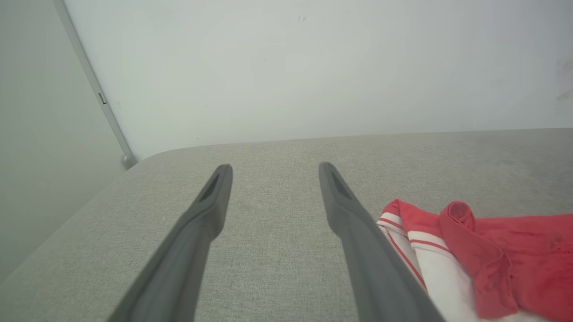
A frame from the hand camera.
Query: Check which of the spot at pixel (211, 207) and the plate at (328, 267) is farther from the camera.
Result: no plate in view
Query: Any garment in view?
Result: yep
